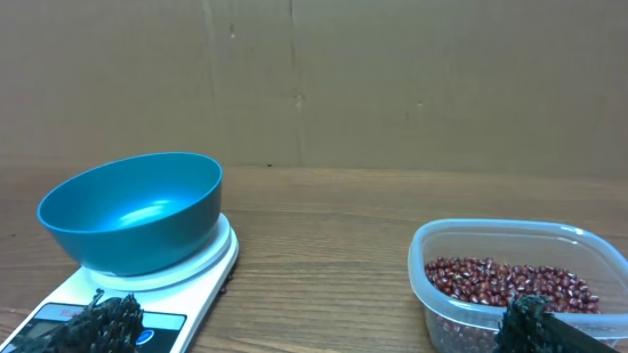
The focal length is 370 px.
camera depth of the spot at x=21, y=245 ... 47.6 cm
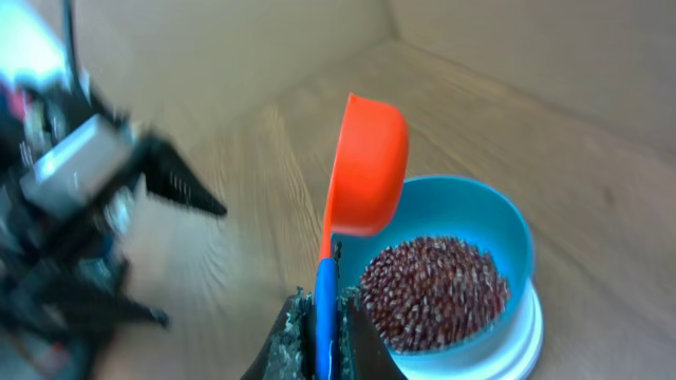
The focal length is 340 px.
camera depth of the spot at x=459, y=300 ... 27.6 cm
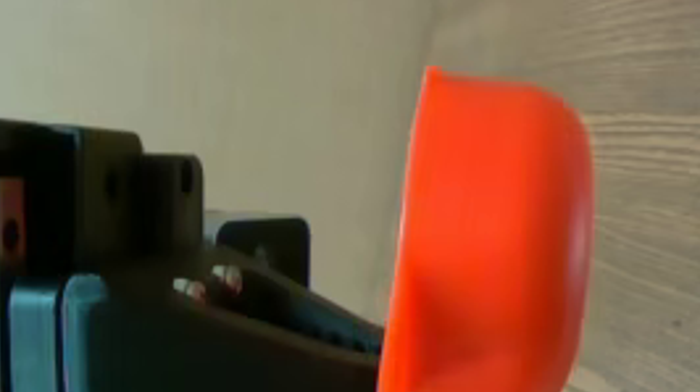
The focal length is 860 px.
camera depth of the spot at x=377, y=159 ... 92.6 cm
